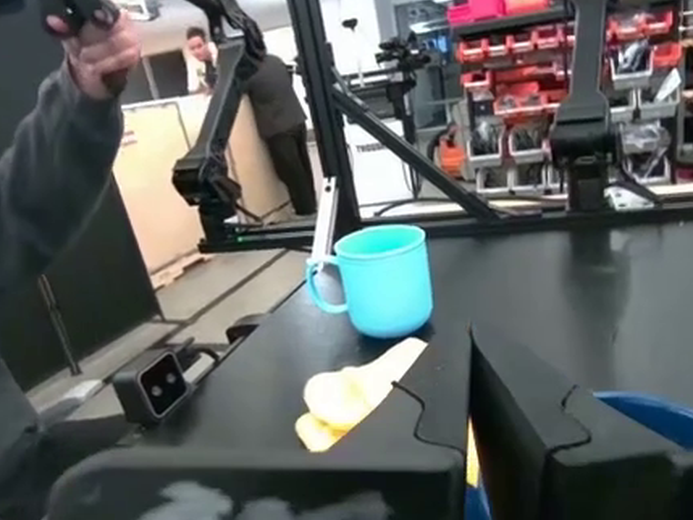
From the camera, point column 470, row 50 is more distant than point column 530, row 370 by 2316 millimeters.
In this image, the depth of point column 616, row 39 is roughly 2161 millimeters.
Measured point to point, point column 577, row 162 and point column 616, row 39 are 1918 millimeters apart.
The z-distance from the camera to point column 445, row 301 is 576 millimeters.
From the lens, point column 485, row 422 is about 85 millimeters away.
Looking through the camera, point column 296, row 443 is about 399 millimeters away.
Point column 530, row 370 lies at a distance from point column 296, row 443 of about 350 millimeters.
